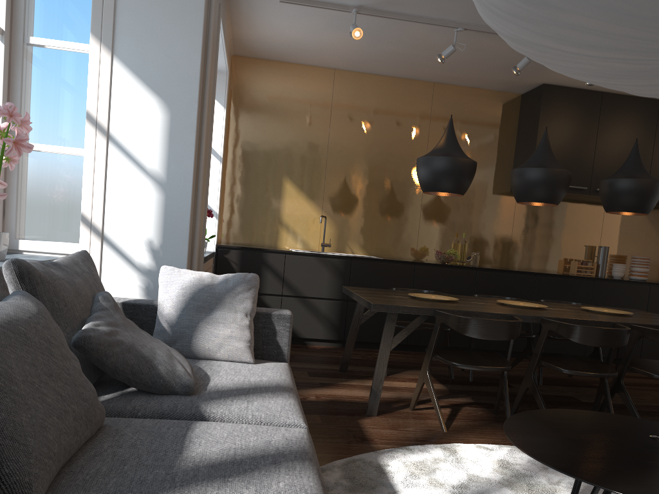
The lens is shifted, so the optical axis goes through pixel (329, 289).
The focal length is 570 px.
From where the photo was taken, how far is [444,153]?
148 inches

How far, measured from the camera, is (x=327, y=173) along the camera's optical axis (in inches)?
236

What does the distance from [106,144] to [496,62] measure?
3.77 metres

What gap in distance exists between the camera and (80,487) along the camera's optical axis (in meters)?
1.25

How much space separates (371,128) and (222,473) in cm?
514

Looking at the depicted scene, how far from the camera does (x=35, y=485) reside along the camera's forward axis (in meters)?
1.10

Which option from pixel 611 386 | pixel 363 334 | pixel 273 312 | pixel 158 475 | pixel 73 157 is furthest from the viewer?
pixel 73 157

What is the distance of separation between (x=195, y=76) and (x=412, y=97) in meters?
3.53

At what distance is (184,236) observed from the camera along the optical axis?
310 cm

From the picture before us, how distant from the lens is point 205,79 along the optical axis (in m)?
3.16

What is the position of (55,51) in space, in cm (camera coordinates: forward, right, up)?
(1939, -933, 813)

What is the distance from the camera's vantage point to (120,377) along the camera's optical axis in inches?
75.5

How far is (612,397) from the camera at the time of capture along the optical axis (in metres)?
3.71

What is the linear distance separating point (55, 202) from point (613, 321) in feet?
66.0

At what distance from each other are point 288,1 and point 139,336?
10.3 feet

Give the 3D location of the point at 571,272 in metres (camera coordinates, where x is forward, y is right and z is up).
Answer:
(6.38, 2.71, 0.19)

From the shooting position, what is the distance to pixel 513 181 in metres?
4.00

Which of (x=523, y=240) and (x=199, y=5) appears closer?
(x=199, y=5)

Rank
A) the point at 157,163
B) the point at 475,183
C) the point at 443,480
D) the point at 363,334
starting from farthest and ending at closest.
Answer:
the point at 475,183 > the point at 363,334 > the point at 157,163 > the point at 443,480

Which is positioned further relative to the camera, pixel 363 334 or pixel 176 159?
pixel 363 334

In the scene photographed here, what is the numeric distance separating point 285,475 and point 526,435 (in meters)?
0.82

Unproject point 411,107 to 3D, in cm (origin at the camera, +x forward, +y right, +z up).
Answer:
(605, 87, 194)

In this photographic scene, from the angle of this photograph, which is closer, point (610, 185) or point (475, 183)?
point (610, 185)
